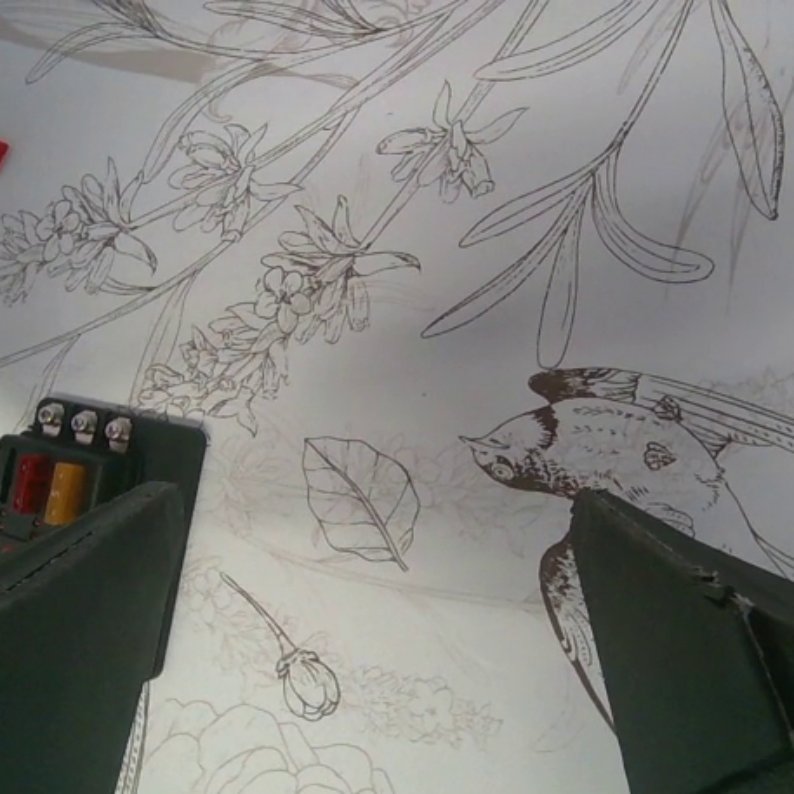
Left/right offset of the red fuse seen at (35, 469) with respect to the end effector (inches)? Looks like 4.2 in left.
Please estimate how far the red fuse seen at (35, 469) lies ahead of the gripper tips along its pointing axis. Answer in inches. 1.8 in or so.
